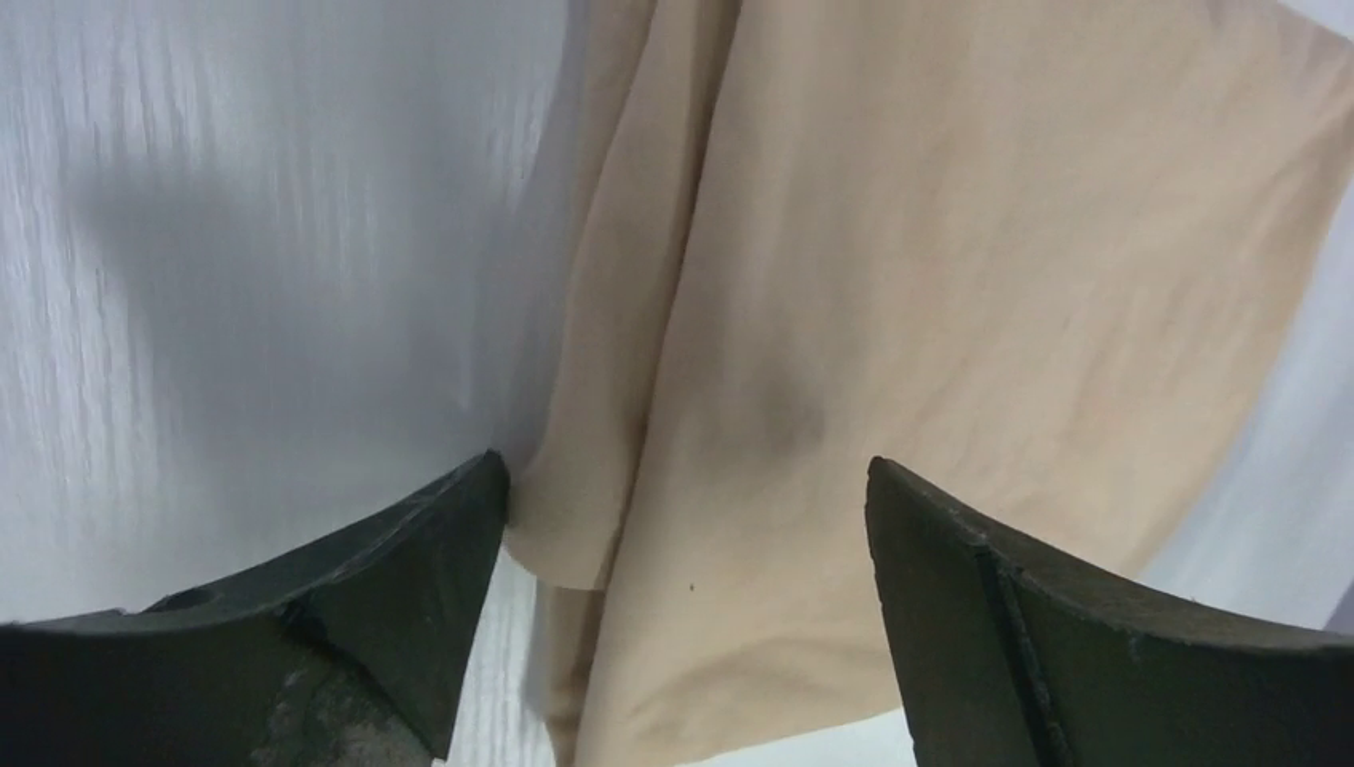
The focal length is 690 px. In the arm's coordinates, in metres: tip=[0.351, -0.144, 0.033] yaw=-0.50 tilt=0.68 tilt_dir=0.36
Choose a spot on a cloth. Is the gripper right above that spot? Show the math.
Cloth: pixel (957, 219)
Going straight down, the gripper lands at: (652, 441)
Gap right in the picture ~ 0.091 m
Gap up in the picture ~ 0.046 m
Picture right, in the arm's axes = (cos(yaw), sin(yaw)) = (cos(-0.50), sin(-0.50)) = (0.878, -0.479)
Picture up, in the arm's axes = (-sin(yaw), cos(yaw)) = (0.479, 0.878)
Move = gap right * picture right + gap up * picture up = 0.091 * (0.878, -0.479) + 0.046 * (0.479, 0.878) = (0.102, -0.003) m
New position = tip + move = (0.351, -0.144) + (0.102, -0.003) = (0.453, -0.147) m
Length of the move = sqrt(0.102**2 + (-0.003)**2) = 0.102 m
Lined up (within 0.02 m)? 0.102 >= 0.02, so no
